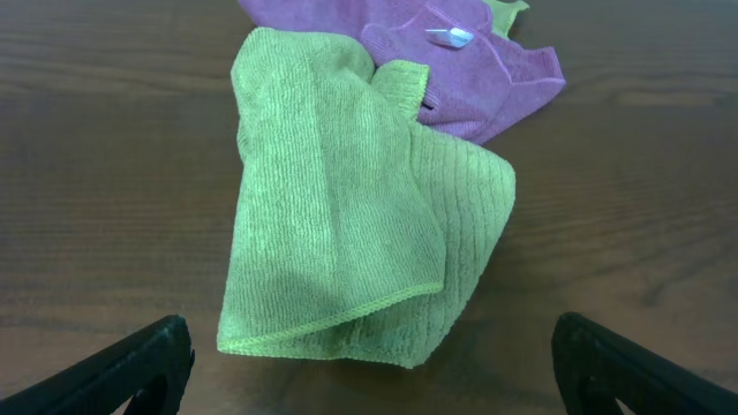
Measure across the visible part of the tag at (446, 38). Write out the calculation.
Real size: about 3.5 cm
Edge pixels: (428, 38), (473, 38)
Apparent size = 473 - 428 = 45 px
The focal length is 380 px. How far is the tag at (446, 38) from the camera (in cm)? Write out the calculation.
Depth = focal length * real size / apparent size = 380 * 3.5 / 45 = 29.6 cm
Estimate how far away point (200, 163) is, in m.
0.243
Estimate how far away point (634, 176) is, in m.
0.278
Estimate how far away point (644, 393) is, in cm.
6.5
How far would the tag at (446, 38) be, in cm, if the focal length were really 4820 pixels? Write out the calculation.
Depth = focal length * real size / apparent size = 4820 * 3.5 / 45 = 374.9 cm
